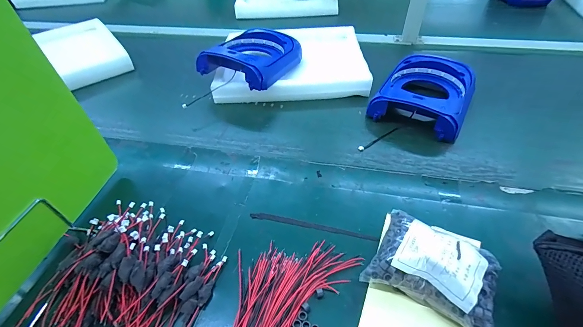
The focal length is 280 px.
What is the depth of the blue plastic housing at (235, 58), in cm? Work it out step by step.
Endpoints: (196, 69), (301, 50)
Actual size ≈ 24.4 cm
Size in pixels = √((301 − 196)² + (69 − 50)²) = 107 px
Depth = focal length × actual size ÷ size in pixels = 280 × 24.4 ÷ 107 = 63.9 cm
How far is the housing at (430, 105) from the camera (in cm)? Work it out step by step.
Endpoints: (370, 100), (461, 129)
Actual size ≈ 19.6 cm
Size in pixels = √((461 − 370)² + (129 − 100)²) = 96 px
Depth = focal length × actual size ÷ size in pixels = 280 × 19.6 ÷ 96 = 57.2 cm
